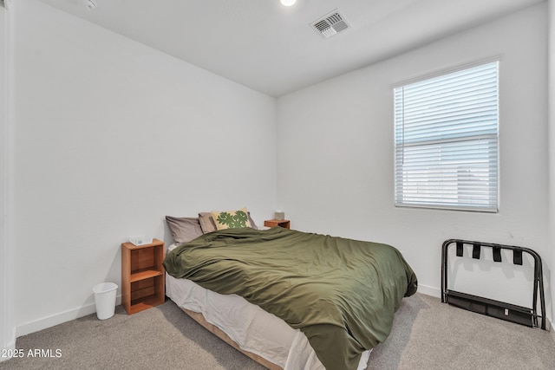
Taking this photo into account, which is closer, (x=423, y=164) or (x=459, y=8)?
(x=459, y=8)

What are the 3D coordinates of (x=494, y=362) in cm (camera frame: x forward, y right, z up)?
(167, 150, -123)

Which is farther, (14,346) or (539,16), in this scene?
(539,16)

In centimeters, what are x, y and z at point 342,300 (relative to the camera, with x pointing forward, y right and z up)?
(139, 38, -66)

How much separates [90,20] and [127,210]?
190 cm

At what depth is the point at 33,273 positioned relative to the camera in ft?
6.73

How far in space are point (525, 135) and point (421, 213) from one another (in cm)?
116

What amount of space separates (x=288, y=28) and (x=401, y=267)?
103 inches

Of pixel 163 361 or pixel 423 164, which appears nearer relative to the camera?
pixel 163 361

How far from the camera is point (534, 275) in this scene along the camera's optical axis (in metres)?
2.12

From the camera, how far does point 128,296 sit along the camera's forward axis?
2.31m

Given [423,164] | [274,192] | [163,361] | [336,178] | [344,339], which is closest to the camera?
[344,339]

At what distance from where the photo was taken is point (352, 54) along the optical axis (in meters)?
2.95

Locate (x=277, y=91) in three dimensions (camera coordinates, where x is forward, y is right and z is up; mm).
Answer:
(4121, -7, 1596)

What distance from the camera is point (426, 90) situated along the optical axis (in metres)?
2.80

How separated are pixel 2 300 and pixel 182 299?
1.21 metres

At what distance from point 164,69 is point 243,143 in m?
1.44

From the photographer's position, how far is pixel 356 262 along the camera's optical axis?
6.46 feet

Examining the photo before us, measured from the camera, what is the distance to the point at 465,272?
253 centimetres

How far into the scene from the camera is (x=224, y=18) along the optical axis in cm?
232

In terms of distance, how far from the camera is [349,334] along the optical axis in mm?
1276

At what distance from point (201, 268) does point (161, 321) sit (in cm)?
69

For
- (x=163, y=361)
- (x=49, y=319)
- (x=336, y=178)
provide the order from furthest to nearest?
(x=336, y=178), (x=49, y=319), (x=163, y=361)
